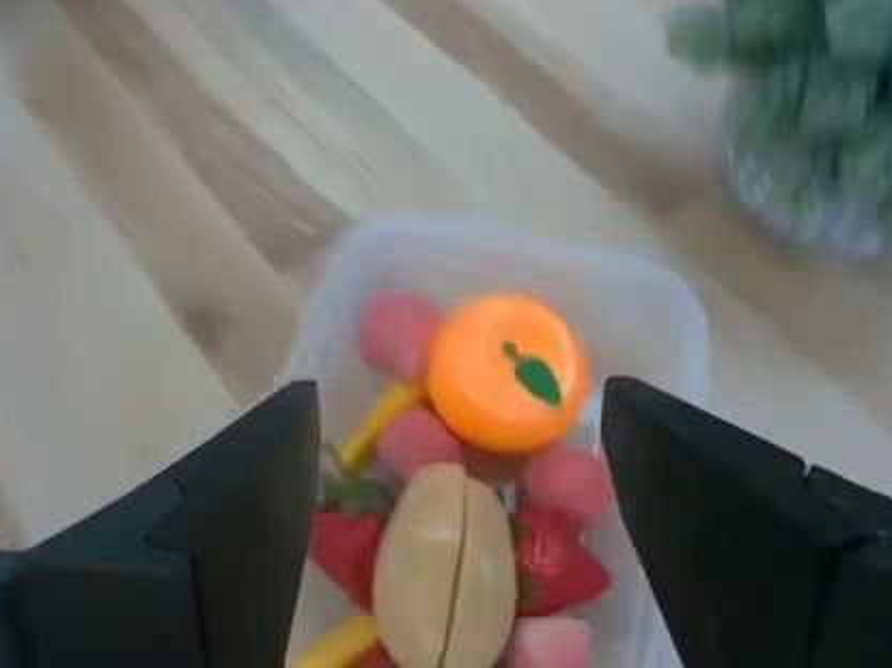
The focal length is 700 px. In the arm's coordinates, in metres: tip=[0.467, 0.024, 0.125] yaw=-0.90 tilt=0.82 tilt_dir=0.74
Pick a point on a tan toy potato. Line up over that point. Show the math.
Tan toy potato: pixel (444, 561)
Going straight down, the gripper lands at: (460, 503)
Error right in the image ≈ -0.005 m
Error up in the image ≈ -0.015 m
Image right, in the arm's axes = (cos(yaw), sin(yaw)) = (cos(-0.90), sin(-0.90)) = (0.622, -0.783)
Image up, in the arm's axes = (-sin(yaw), cos(yaw)) = (0.783, 0.622)
Move = error right · image right + error up · image up = -0.005 · (0.622, -0.783) + (-0.015) · (0.783, 0.622) = (-0.015, -0.005) m
Target = tip + move = (0.467, 0.024) + (-0.015, -0.005) = (0.452, 0.019) m
Distance to move = √((-0.015)² + (-0.005)²) = 0.016 m
Already lined up (within 0.02 m)? 0.016 < 0.02, so yes
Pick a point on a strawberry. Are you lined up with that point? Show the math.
Strawberry: pixel (563, 578)
Going straight down, the gripper lands at: (460, 503)
Error right in the image ≈ 0.030 m
Error up in the image ≈ -0.019 m
Image right, in the arm's axes = (cos(yaw), sin(yaw)) = (cos(-0.90), sin(-0.90)) = (0.622, -0.783)
Image up, in the arm's axes = (-sin(yaw), cos(yaw)) = (0.783, 0.622)
Move = error right · image right + error up · image up = 0.030 · (0.622, -0.783) + (-0.019) · (0.783, 0.622) = (0.004, -0.035) m
Target = tip + move = (0.467, 0.024) + (0.004, -0.035) = (0.471, -0.011) m
Distance to move = √(0.004² + (-0.035)²) = 0.035 m
Lined up (within 0.02 m)? 0.035 ≥ 0.02, so no
